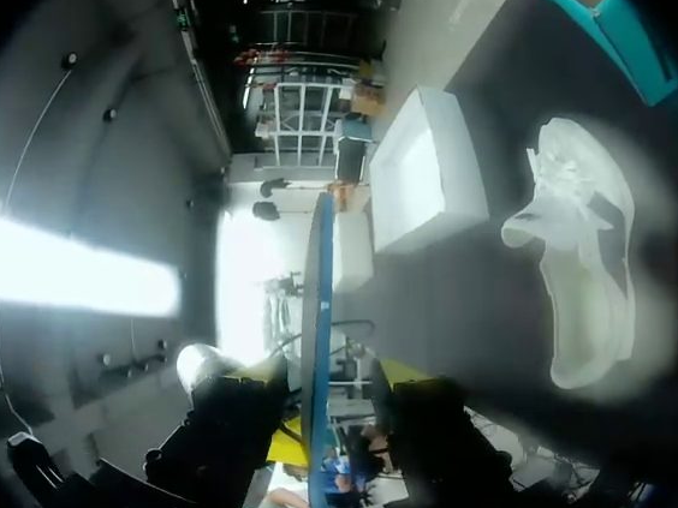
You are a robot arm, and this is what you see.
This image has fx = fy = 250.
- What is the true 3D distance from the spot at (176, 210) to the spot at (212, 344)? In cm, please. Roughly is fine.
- 251 centimetres
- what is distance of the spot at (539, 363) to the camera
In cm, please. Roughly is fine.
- 25 centimetres
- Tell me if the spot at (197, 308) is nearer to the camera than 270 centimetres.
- no
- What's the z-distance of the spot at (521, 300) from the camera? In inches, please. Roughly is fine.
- 12 inches
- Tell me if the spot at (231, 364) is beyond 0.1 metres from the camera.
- yes
